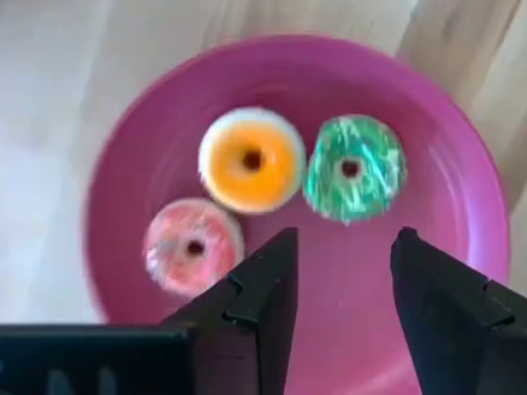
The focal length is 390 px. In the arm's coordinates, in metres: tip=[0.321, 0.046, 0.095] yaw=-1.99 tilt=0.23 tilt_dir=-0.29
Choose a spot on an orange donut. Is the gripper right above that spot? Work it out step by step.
Orange donut: pixel (253, 148)
Going straight down, the gripper lands at: (343, 204)
Error right in the picture ≈ -0.041 m
Error up in the picture ≈ 0.026 m
Picture right, in the arm's axes = (cos(yaw), sin(yaw)) = (cos(-1.99), sin(-1.99)) = (-0.407, -0.913)
Picture up, in the arm's axes = (-sin(yaw), cos(yaw)) = (0.913, -0.407)
Move = error right · picture right + error up · picture up = -0.041 · (-0.407, -0.913) + 0.026 · (0.913, -0.407) = (0.040, 0.027) m
Target = tip + move = (0.321, 0.046) + (0.040, 0.027) = (0.361, 0.073) m
Distance to move = √(0.040² + 0.027²) = 0.048 m
Lined up (within 0.02 m)? 0.048 ≥ 0.02, so no
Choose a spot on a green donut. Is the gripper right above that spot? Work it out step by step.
Green donut: pixel (356, 170)
Going straight down, the gripper lands at: (343, 204)
Error right in the picture ≈ 0.007 m
Error up in the picture ≈ 0.016 m
Picture right, in the arm's axes = (cos(yaw), sin(yaw)) = (cos(-1.99), sin(-1.99)) = (-0.407, -0.913)
Picture up, in the arm's axes = (-sin(yaw), cos(yaw)) = (0.913, -0.407)
Move = error right · picture right + error up · picture up = 0.007 · (-0.407, -0.913) + 0.016 · (0.913, -0.407) = (0.012, -0.013) m
Target = tip + move = (0.321, 0.046) + (0.012, -0.013) = (0.333, 0.033) m
Distance to move = √(0.012² + (-0.013)²) = 0.018 m
Lined up (within 0.02 m)? 0.018 < 0.02, so yes
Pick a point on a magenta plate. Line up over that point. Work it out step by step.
Magenta plate: pixel (317, 77)
Going straight down, the gripper lands at: (343, 204)
Error right in the picture ≈ -0.012 m
Error up in the picture ≈ 0.059 m
Picture right, in the arm's axes = (cos(yaw), sin(yaw)) = (cos(-1.99), sin(-1.99)) = (-0.407, -0.913)
Picture up, in the arm's axes = (-sin(yaw), cos(yaw)) = (0.913, -0.407)
Move = error right · picture right + error up · picture up = -0.012 · (-0.407, -0.913) + 0.059 · (0.913, -0.407) = (0.059, -0.013) m
Target = tip + move = (0.321, 0.046) + (0.059, -0.013) = (0.380, 0.033) m
Distance to move = √(0.059² + (-0.013)²) = 0.060 m
Lined up to begin with (within 0.02 m)? 0.060 ≥ 0.02, so no
